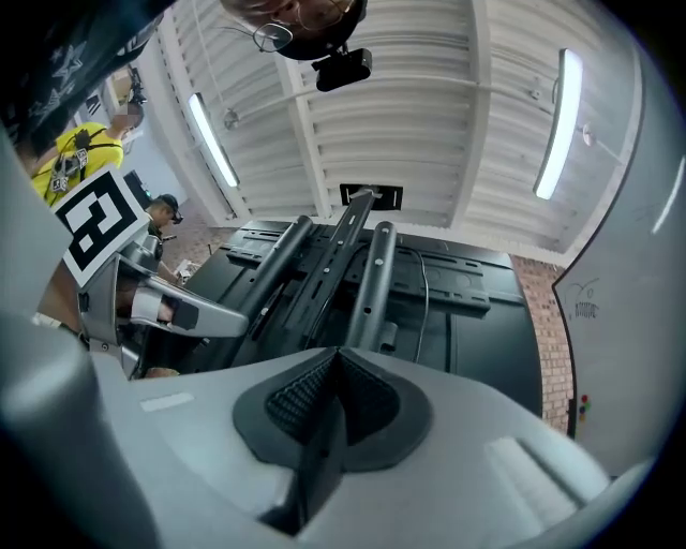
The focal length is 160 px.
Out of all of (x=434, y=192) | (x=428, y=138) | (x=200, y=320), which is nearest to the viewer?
(x=200, y=320)

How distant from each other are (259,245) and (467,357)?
1.838ft

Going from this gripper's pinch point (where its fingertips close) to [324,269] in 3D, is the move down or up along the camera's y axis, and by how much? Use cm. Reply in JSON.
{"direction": "up", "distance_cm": 5.8}

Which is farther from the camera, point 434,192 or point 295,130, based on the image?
point 434,192

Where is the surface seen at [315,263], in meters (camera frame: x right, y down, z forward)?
(-0.056, -0.019, 0.351)

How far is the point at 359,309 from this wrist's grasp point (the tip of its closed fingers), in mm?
122

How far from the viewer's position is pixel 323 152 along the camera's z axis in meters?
1.419

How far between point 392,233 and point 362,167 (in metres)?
1.476

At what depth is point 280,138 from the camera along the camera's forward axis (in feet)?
4.481

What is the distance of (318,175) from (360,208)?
1369mm

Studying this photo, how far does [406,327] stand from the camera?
1.013ft

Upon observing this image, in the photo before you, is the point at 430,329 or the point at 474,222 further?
the point at 474,222

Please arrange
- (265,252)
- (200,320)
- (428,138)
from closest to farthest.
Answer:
(200,320) → (265,252) → (428,138)

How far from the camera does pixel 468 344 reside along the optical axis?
10.20 inches

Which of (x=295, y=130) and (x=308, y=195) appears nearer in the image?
(x=295, y=130)

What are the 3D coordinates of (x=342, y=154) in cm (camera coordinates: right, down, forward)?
(1.4, -115.0, 139.0)

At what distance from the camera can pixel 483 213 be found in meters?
1.340

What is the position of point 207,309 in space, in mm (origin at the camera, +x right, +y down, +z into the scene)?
(-108, 30, 108)

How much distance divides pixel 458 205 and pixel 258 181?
2.351 meters

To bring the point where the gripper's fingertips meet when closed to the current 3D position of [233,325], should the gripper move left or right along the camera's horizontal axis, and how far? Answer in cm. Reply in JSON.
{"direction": "left", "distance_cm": 9.3}

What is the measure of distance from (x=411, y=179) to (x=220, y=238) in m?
2.576

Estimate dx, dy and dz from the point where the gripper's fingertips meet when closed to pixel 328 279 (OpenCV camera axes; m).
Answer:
(-0.018, -0.038, 0.208)

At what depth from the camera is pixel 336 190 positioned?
172.2 centimetres

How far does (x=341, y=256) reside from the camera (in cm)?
35.1

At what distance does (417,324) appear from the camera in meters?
0.310

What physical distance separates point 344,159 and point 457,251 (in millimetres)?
1467

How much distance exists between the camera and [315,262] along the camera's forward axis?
0.354m
